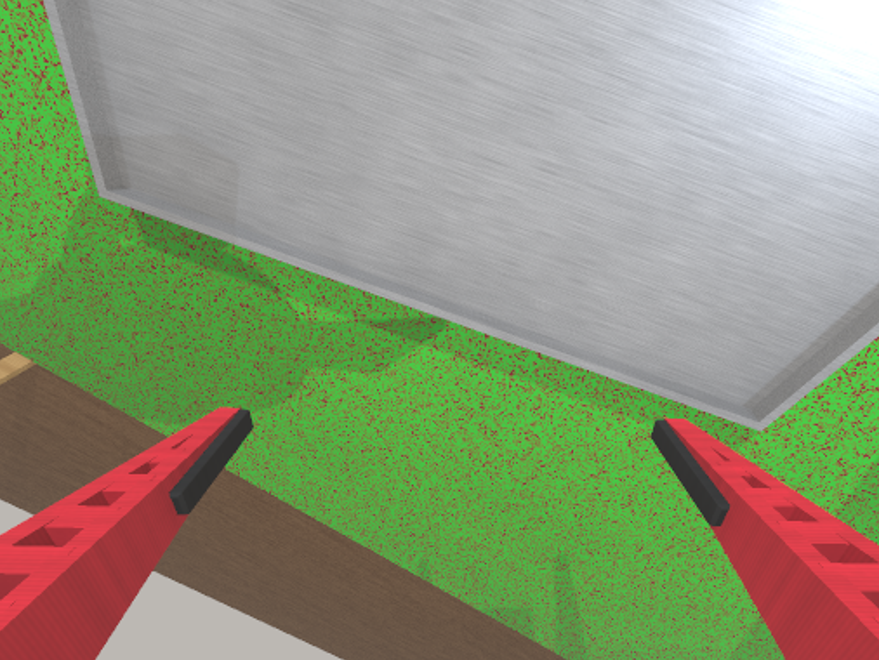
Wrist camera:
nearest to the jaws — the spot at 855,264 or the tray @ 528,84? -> the tray @ 528,84
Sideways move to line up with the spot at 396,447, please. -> 3.5 cm to the left
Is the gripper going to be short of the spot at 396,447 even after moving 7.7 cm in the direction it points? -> yep
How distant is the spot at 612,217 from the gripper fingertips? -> 9.1 cm
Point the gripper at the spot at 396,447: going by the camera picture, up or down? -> down
